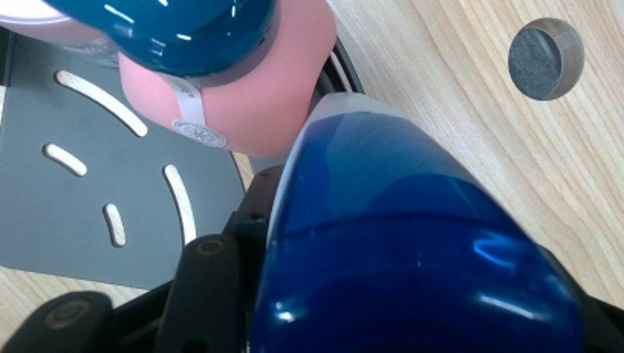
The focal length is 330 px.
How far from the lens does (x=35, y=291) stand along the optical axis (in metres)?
0.192

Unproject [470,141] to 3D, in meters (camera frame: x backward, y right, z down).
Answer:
(-0.205, 0.098, -0.022)

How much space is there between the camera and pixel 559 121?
0.209 meters

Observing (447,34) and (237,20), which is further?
(447,34)

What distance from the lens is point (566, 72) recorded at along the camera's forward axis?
21.0 centimetres

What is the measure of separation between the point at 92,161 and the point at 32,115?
3.9 cm

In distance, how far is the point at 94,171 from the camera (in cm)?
18.8

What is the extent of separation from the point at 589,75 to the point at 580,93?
0.041 ft

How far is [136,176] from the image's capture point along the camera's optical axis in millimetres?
190

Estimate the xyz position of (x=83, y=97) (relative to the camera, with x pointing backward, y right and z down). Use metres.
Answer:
(-0.183, -0.126, -0.044)

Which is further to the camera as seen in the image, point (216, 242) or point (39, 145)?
point (39, 145)

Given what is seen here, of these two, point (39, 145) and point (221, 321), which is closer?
point (221, 321)

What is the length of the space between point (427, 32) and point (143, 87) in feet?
0.545

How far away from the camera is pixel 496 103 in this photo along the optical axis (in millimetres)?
204

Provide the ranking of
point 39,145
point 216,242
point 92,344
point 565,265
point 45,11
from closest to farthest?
point 92,344, point 216,242, point 45,11, point 39,145, point 565,265

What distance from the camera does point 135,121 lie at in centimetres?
18.7

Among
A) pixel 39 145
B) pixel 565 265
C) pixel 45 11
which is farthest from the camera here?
pixel 565 265

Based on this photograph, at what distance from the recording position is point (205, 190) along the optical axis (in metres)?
0.194

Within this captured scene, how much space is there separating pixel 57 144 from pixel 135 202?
5.2 centimetres

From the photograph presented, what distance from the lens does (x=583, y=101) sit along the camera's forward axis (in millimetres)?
209

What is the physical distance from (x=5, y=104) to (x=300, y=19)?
0.182 m

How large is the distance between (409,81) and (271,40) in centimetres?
13.5

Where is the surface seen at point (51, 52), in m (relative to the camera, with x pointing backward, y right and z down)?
(-0.180, -0.141, -0.067)
